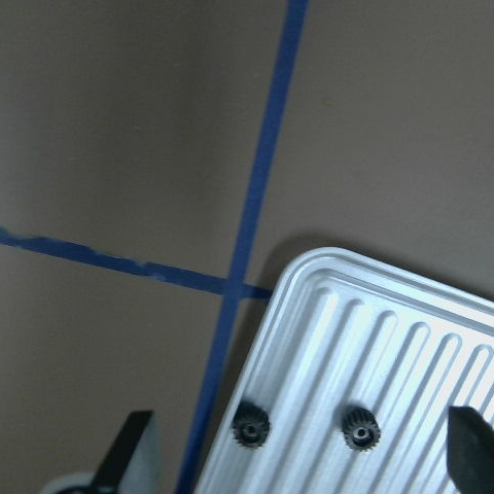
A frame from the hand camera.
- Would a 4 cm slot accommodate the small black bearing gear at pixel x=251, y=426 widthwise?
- yes
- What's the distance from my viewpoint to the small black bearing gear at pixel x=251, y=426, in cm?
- Estimated at 28.2 cm.
